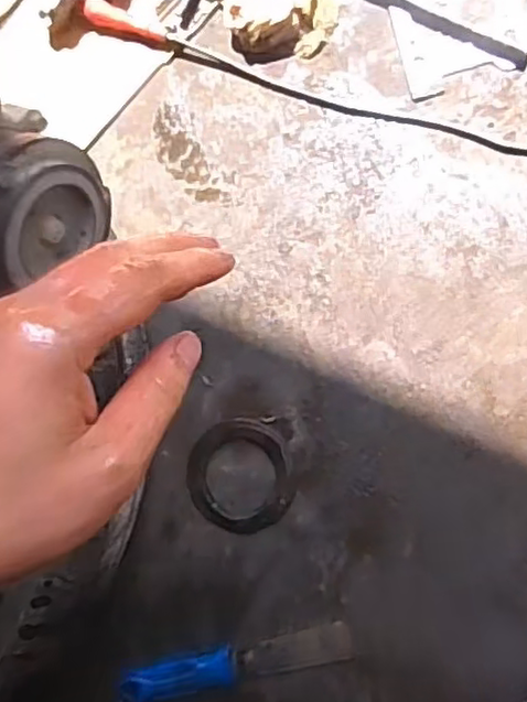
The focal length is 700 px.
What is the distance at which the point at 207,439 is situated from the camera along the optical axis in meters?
0.642

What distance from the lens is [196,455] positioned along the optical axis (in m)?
0.647

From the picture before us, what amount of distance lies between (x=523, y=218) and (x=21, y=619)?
1.625 feet

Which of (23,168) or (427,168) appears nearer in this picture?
(23,168)

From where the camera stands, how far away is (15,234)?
15.15 inches

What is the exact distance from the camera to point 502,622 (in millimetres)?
590

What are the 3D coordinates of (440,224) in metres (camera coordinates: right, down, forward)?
(0.152, -0.109, 0.576)

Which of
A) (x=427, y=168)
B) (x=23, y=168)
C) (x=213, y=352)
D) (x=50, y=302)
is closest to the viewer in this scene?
(x=50, y=302)

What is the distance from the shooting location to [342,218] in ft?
1.972

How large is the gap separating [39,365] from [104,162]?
1.542 feet

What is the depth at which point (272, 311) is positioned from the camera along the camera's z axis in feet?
2.046

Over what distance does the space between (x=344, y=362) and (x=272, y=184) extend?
0.171m

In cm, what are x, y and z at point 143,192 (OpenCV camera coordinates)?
(-11.1, -15.1, 65.6)

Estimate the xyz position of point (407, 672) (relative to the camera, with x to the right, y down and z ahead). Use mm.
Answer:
(124, 269, 615)

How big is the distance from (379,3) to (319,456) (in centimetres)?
40.2

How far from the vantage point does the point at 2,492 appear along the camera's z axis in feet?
0.763

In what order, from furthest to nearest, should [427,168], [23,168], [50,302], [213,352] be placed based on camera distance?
[213,352] → [427,168] → [23,168] → [50,302]

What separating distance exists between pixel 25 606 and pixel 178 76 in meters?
0.457

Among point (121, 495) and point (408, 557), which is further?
point (408, 557)

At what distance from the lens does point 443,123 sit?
1.871ft

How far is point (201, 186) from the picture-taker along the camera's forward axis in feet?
2.094

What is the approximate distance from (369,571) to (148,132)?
17.36 inches

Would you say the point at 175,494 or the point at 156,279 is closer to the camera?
the point at 156,279
